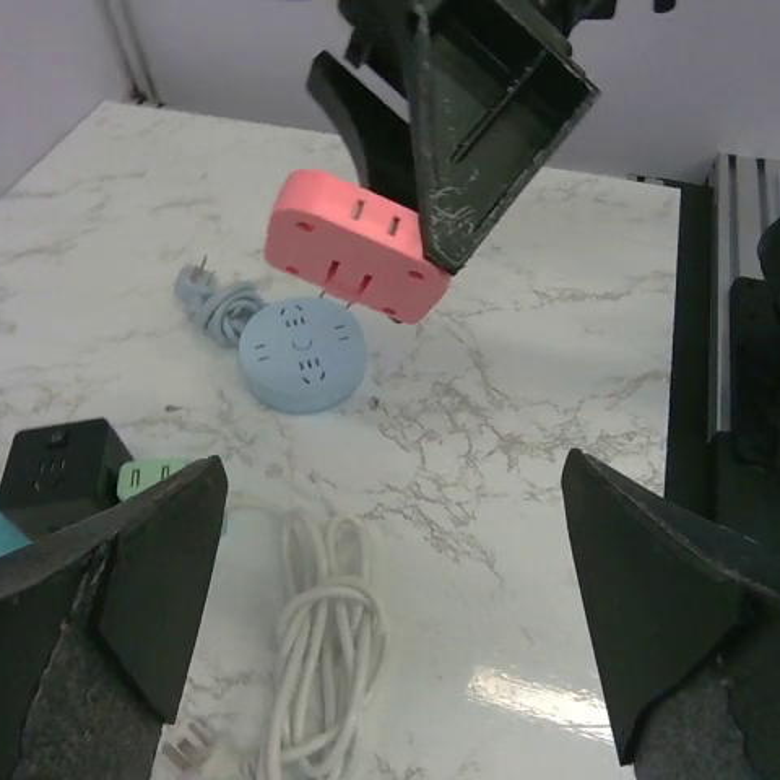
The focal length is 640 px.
Question: For the pink adapter at [337, 234] and the black cube adapter at [59, 480] to be equally far from the camera by moving only the pink adapter at [337, 234], should the pink adapter at [337, 234] go toward the camera or away from the camera?
Answer: away from the camera

Question: If the robot shifts sideways to the camera's right, does it go toward or away from the black cube adapter at [59, 480]?
Answer: away from

Question: With the camera looking straight north, which compass direction, west or east, leads from the black cube adapter at [59, 480] toward the pink adapter at [337, 234]?
Answer: east

Question: If the camera may only move in a straight line, which of the black cube adapter at [59, 480] or the pink adapter at [337, 234] is the longer trip to bump?
Answer: the black cube adapter

